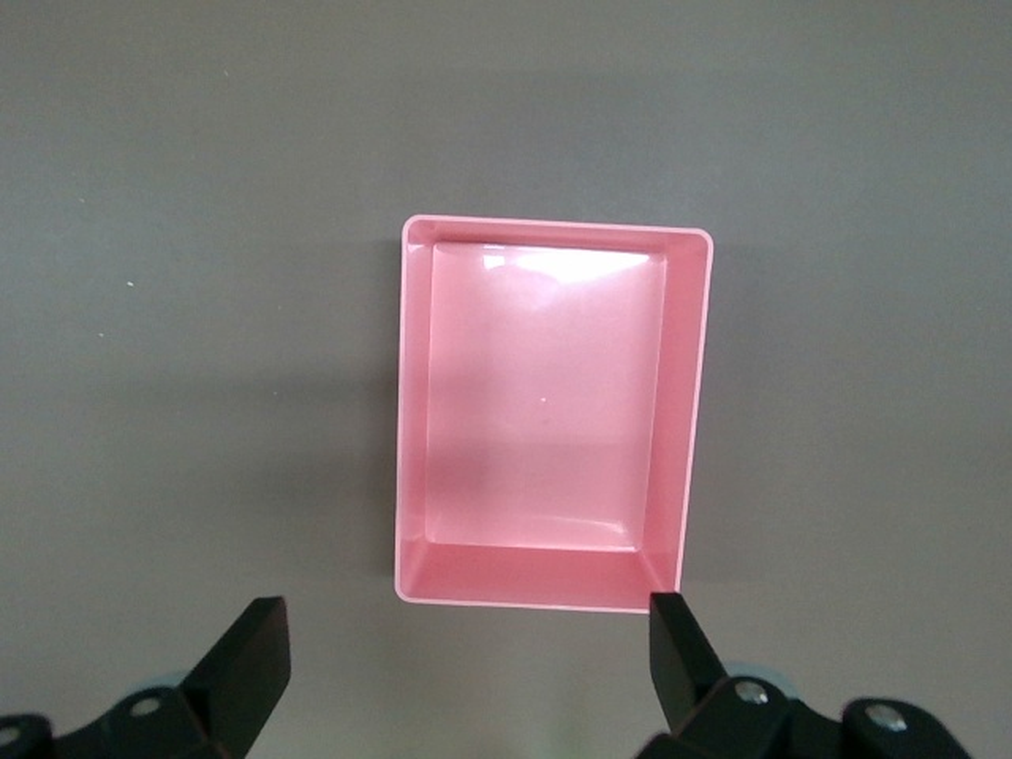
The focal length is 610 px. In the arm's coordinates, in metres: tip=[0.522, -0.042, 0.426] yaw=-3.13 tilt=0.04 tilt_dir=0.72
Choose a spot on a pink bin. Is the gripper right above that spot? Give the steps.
Pink bin: at (554, 336)
Spot straight below the gripper: (507, 380)
Gap right in the picture: about 0.044 m
Gap up in the picture: about 0.042 m
Picture right, in the arm's axes = (cos(yaw), sin(yaw)) = (cos(-3.13), sin(-3.13)) = (-1.000, -0.012)
Picture up, in the arm's axes = (-sin(yaw), cos(yaw)) = (0.012, -1.000)
Move = gap right * picture right + gap up * picture up = 0.044 * (-1.000, -0.012) + 0.042 * (0.012, -1.000) = (-0.043, -0.043) m
New position = tip + move = (0.522, -0.042) + (-0.043, -0.043) = (0.479, -0.085) m
Length of the move = sqrt((-0.043)^2 + (-0.043)^2) = 0.061 m
Lined up (within 0.02 m)? 0.061 >= 0.02, so no
